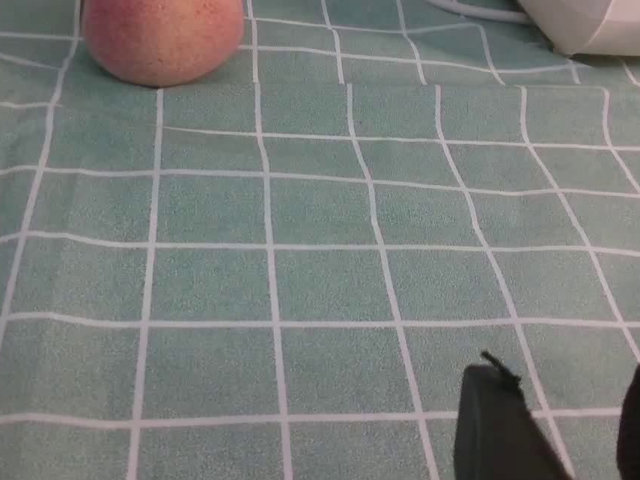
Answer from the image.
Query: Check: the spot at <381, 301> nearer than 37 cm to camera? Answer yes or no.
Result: Yes.
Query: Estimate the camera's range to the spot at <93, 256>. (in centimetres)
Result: 24.7 cm.
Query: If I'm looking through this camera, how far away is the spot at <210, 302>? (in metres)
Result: 0.244 m.
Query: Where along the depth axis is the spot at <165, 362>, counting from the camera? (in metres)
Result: 0.222 m.
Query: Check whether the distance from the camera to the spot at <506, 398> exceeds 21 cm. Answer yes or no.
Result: No.
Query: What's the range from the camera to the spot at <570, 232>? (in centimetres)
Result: 31.6 cm.
